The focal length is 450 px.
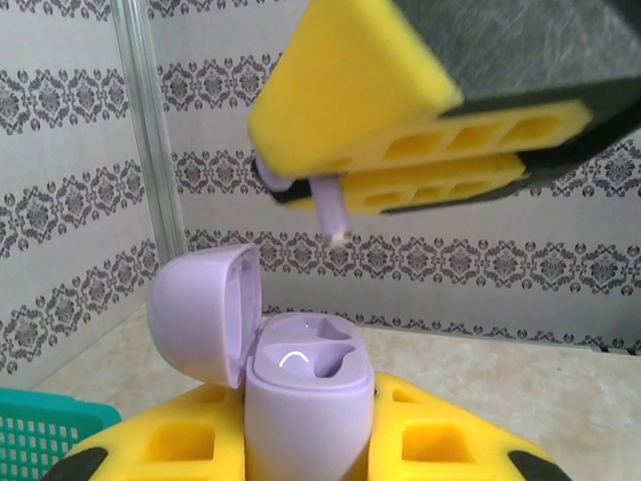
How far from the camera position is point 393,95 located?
0.074 meters

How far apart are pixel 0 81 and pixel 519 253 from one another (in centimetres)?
67.5

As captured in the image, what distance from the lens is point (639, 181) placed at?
0.551 metres

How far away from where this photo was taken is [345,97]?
7.9cm

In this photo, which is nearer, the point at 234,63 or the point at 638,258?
the point at 638,258

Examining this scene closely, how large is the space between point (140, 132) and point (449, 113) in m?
0.714

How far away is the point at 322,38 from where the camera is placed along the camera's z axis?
0.080m

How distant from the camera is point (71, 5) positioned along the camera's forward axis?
57.3 cm

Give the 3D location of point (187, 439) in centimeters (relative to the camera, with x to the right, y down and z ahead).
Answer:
(-2.1, 3.1, 6.8)

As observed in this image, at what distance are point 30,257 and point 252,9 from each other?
435mm

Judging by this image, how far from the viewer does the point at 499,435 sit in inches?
2.57

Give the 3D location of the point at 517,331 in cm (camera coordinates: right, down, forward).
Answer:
(28.4, 13.1, 65.8)

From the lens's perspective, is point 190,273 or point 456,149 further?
point 456,149

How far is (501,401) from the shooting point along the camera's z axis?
47.9 centimetres

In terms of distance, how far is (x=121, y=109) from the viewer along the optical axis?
67.1 centimetres

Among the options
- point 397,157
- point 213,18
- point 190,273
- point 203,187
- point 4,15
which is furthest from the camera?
point 203,187

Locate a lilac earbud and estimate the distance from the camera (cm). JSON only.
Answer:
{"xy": [331, 205], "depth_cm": 9.2}

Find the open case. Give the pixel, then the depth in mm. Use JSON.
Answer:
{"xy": [308, 400], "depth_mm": 60}

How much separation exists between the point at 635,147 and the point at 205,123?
576 mm
